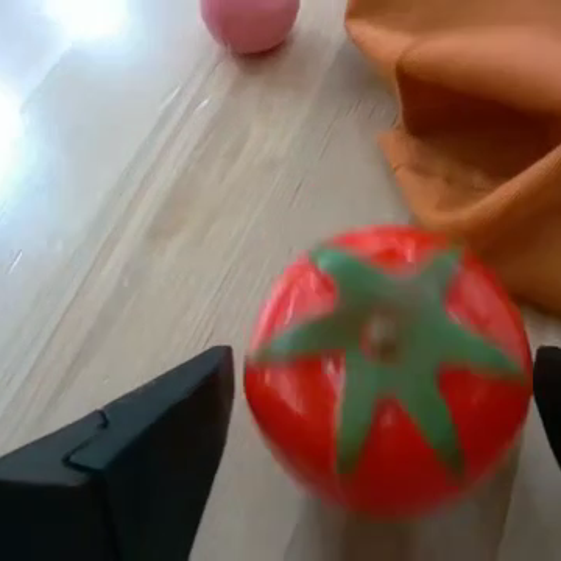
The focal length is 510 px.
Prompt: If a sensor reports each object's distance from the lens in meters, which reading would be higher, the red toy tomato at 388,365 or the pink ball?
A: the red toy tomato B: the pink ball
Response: B

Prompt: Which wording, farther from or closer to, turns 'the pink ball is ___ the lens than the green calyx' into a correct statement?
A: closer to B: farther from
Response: B

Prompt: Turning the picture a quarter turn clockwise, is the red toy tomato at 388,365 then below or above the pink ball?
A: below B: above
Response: A

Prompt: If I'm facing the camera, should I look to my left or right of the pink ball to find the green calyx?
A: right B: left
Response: B

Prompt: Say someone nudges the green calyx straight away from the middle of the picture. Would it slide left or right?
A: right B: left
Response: A

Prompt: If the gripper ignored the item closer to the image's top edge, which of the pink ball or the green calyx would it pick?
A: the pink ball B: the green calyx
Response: B

